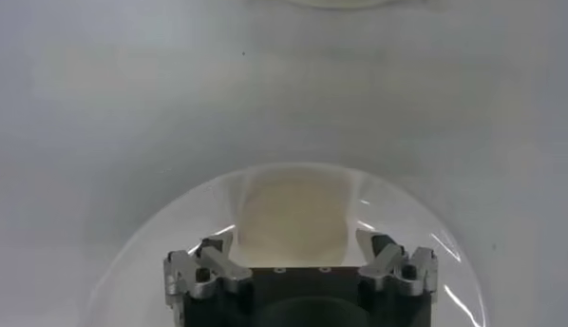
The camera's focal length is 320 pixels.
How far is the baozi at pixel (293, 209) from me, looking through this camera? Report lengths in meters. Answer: Roughly 0.240 metres from the viewpoint.
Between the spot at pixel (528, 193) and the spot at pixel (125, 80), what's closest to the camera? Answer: The spot at pixel (125, 80) is closer to the camera.
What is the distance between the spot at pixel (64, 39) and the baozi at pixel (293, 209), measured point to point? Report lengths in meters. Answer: 0.209 metres
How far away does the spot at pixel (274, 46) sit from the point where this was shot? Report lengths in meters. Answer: 0.242 metres.
